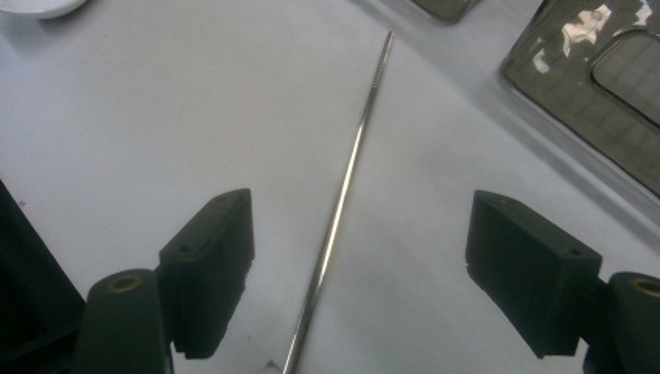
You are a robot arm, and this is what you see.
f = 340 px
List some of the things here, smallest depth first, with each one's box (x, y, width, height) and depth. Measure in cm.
transparent gray plastic container: [501, 0, 159, 198], 14.6 cm
thin metal rod: [283, 31, 111, 343], 15.5 cm

